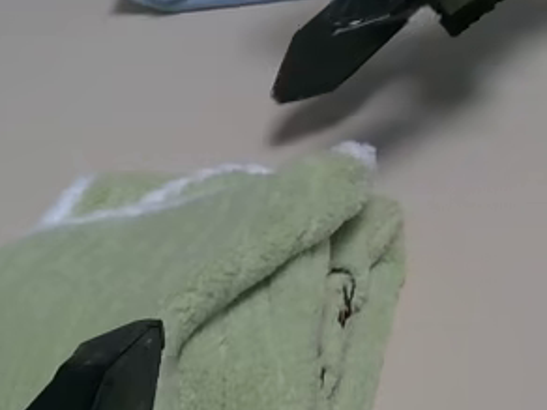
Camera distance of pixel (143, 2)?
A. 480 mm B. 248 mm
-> A
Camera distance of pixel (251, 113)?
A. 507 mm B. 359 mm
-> B
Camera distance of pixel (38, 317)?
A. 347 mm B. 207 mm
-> B
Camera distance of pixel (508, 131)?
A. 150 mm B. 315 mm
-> B
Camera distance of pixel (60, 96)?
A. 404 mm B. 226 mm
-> A
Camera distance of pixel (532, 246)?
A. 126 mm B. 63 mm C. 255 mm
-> C
